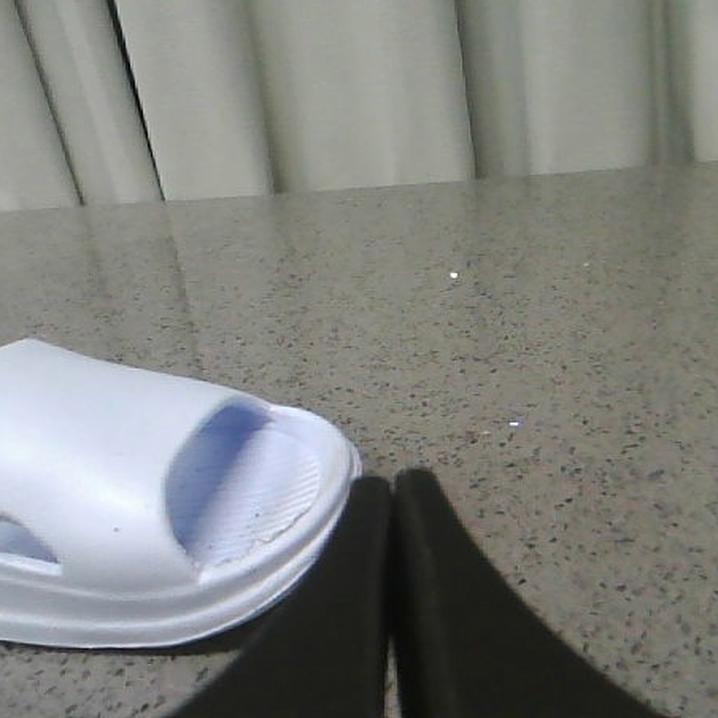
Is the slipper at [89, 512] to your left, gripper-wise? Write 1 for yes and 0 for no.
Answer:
1
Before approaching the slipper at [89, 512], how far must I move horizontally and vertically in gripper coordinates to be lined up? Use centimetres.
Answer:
left: 8.1, then down: 5.1
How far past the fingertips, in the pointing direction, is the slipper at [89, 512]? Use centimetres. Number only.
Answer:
8.1
